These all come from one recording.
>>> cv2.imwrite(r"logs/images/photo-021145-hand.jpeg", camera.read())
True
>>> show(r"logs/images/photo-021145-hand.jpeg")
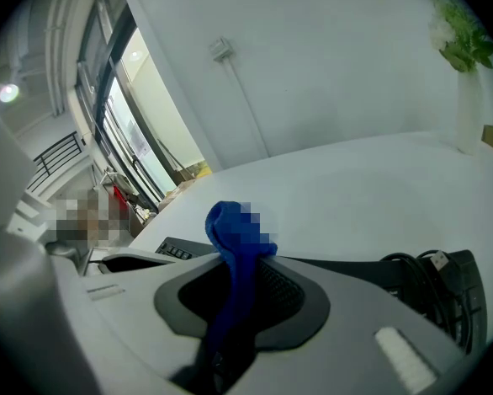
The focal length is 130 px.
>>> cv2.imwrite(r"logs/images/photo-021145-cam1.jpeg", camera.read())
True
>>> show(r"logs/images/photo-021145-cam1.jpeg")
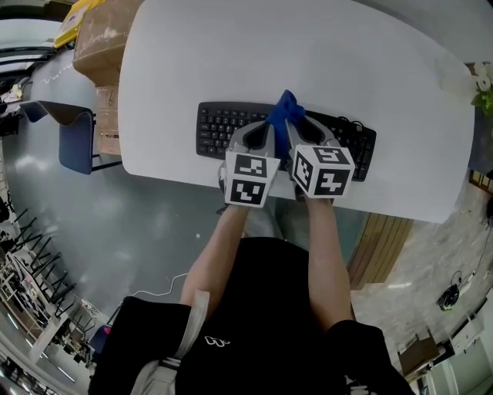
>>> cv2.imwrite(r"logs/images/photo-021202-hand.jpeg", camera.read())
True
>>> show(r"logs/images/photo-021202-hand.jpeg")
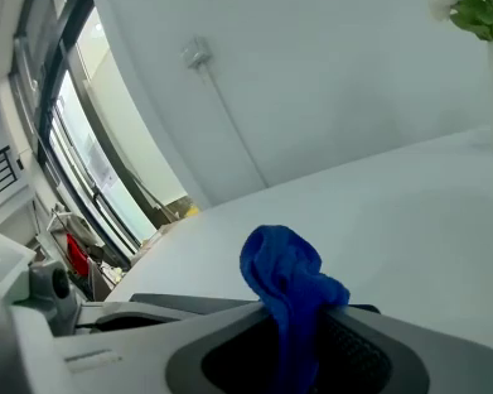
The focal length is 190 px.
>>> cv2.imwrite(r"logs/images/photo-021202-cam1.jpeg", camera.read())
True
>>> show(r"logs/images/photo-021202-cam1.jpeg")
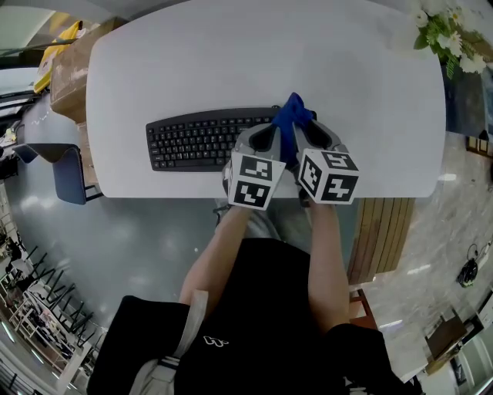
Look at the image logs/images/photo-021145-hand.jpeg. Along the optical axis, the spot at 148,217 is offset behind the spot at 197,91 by 71in.
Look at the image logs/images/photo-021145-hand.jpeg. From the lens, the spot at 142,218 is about 84in away.
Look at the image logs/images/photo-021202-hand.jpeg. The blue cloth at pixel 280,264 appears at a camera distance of 4in.
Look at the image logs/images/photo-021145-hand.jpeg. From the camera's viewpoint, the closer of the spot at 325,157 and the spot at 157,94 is the spot at 325,157.
